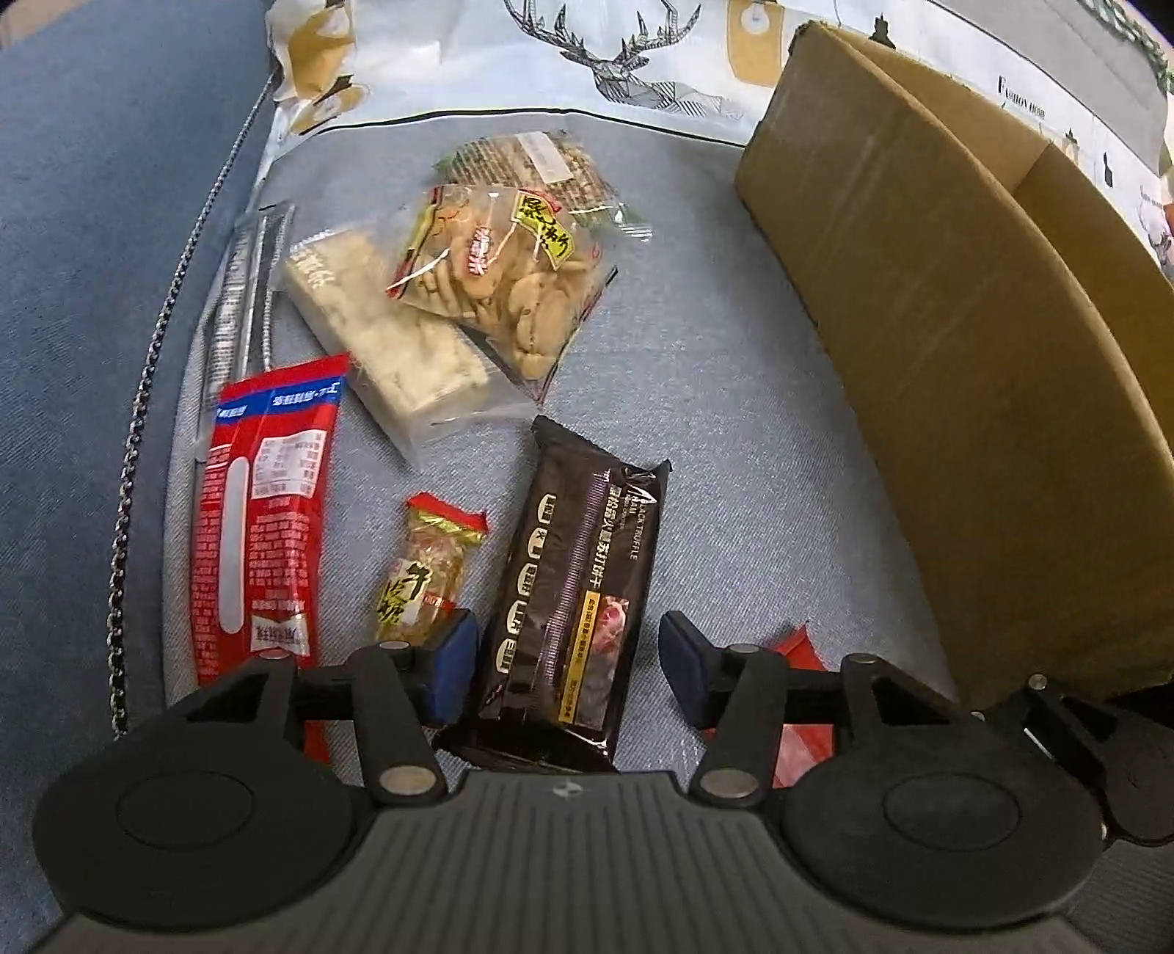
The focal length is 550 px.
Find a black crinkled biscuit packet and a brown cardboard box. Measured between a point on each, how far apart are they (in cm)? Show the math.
Black crinkled biscuit packet: pixel (548, 697), depth ≈ 13.6 cm
Brown cardboard box: pixel (992, 316), depth ≈ 14.6 cm
Gap in the image plane ≈ 19.7 cm
Depth gap = 14.6 - 13.6 = 1.0 cm
Total distance = √(gap in the image plane² + depth gap²) = √(19.7² + 1.0²) = 19.7 cm
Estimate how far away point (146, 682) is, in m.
0.121
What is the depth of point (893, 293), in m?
0.195
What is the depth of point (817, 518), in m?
0.202
